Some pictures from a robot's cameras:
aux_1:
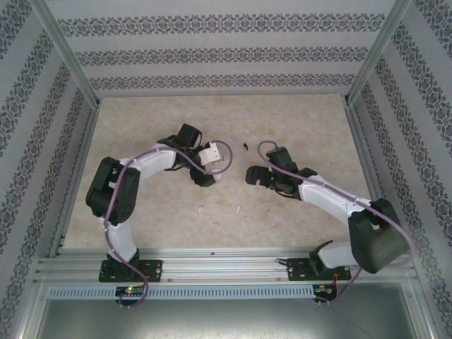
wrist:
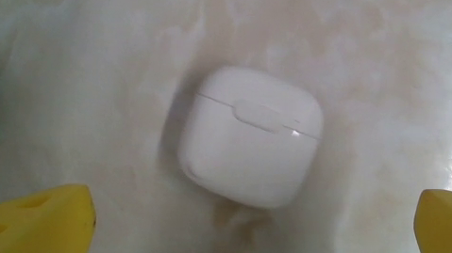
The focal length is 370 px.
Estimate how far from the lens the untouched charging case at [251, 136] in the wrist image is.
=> The camera is 12.0 cm from the untouched charging case at [251, 136] in the wrist image.
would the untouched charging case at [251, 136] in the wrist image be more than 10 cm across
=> No
